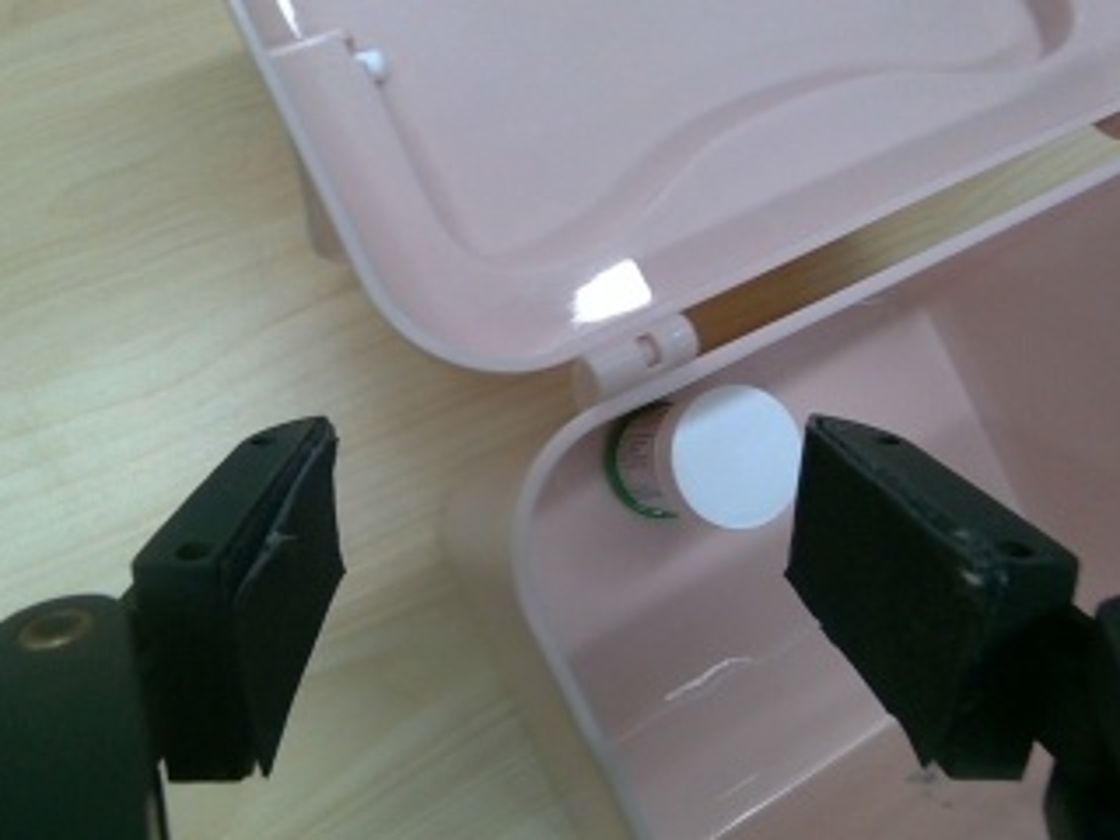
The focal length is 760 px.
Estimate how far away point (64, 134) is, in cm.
23.4
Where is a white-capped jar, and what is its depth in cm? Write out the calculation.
Position in the image: (701, 449)
Edges: (703, 393), (703, 519)
Size in pixels = 519 - 393 = 126 px
Real size ≈ 3.4 cm
Depth = focal length · real size / size in pixels = 760 · 3.4 / 126 = 20.5 cm
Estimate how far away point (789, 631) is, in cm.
26.5
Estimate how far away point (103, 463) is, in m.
0.23
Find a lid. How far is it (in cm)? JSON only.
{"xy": [582, 155], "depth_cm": 16.7}
